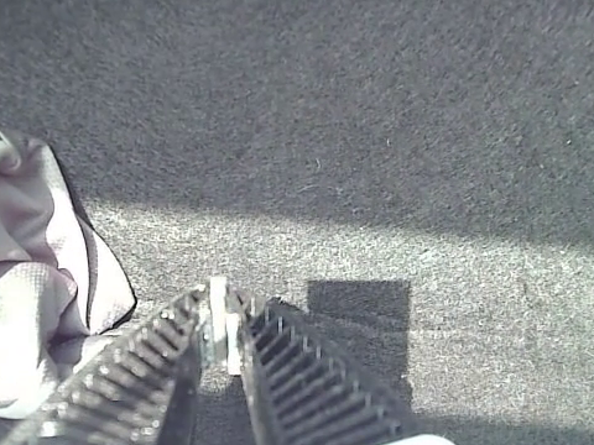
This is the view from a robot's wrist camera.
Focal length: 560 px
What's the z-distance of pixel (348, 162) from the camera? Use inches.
7.2 inches
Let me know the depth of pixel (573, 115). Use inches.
7.3 inches
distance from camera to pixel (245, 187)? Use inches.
7.2 inches
